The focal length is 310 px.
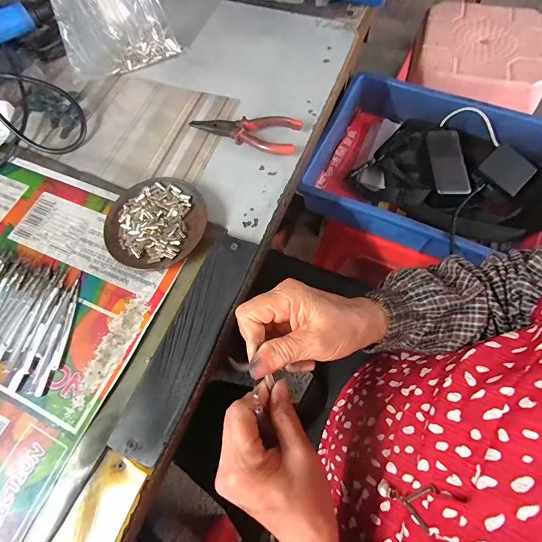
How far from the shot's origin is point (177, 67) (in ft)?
1.563

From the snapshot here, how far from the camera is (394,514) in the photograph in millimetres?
237

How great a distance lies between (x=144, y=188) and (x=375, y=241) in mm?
378

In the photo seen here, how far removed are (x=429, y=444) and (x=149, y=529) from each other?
860 millimetres

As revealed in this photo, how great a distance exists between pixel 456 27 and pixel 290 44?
55.2cm

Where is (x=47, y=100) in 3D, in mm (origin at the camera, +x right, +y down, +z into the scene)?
(-326, -248, 452)

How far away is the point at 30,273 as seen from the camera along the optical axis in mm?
340

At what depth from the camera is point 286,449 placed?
0.223 metres

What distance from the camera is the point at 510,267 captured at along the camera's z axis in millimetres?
311

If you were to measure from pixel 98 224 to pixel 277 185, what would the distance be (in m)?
0.220

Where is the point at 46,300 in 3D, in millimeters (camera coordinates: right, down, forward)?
(-234, 31, 323)

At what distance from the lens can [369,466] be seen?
0.879ft

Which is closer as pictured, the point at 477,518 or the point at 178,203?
the point at 477,518

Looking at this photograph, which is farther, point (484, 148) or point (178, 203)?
point (484, 148)

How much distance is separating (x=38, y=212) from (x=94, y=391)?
0.236 metres

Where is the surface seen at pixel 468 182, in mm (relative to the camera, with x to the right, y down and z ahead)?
(320, -143, 502)

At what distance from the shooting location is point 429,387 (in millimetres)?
270

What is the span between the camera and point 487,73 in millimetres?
681

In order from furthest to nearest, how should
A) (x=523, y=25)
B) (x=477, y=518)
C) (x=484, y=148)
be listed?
(x=523, y=25) > (x=484, y=148) > (x=477, y=518)

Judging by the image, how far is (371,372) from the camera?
36.8 centimetres

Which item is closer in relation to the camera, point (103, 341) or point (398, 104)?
point (103, 341)

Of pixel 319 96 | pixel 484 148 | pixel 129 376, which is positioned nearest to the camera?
pixel 129 376

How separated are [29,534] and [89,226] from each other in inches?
11.54
